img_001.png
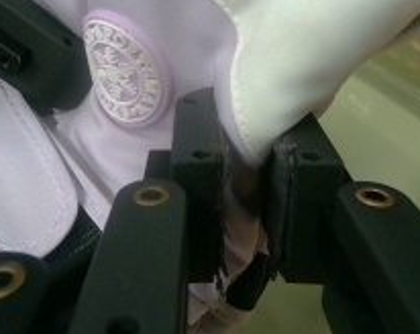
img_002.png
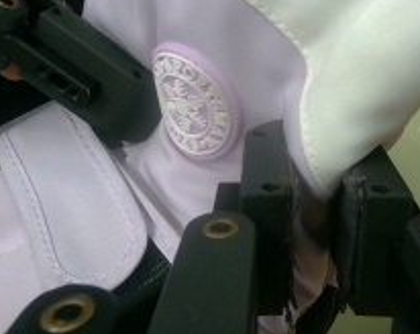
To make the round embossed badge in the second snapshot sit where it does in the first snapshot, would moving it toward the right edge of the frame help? no
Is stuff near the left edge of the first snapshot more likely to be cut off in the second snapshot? no
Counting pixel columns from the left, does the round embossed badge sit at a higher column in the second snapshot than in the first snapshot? yes
